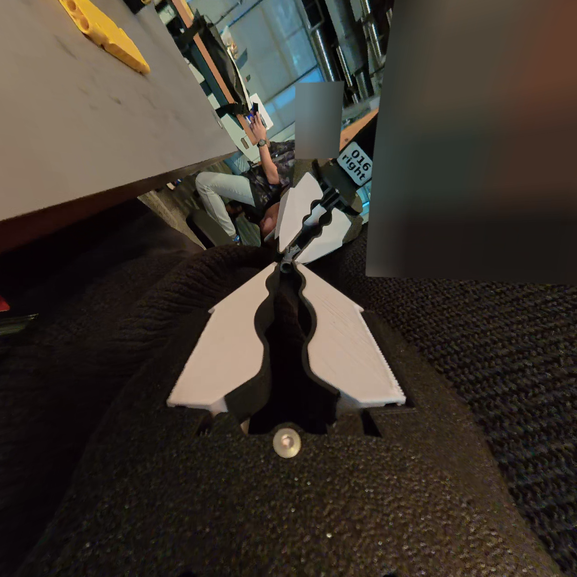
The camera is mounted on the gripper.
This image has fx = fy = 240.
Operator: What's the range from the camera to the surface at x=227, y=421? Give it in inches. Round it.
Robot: About 2 inches from the camera.
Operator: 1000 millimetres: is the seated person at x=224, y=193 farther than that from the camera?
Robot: yes
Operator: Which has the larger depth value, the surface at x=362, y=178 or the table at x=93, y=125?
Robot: It's the surface at x=362, y=178.
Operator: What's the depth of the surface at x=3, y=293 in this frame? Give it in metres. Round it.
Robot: Its depth is about 0.14 metres.
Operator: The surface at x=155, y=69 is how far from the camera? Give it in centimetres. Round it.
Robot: Maybe 24 centimetres.
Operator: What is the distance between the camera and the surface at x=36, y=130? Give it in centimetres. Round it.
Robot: The surface at x=36, y=130 sits about 7 centimetres away.
